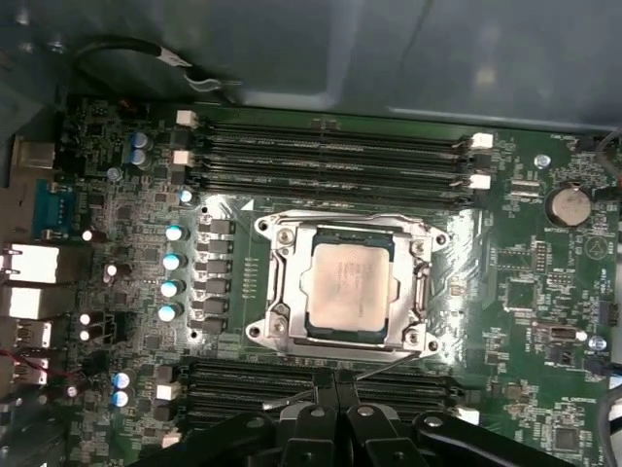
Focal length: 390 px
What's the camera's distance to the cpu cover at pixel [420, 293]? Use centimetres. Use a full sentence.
Looking through the camera, the cpu cover at pixel [420, 293] is about 19.8 cm away.
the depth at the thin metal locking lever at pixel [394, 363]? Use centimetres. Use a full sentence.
The depth at the thin metal locking lever at pixel [394, 363] is 20.0 cm.
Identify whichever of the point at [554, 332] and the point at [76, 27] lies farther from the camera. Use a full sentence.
Looking at the point at [554, 332] and the point at [76, 27], the one further back is the point at [554, 332].
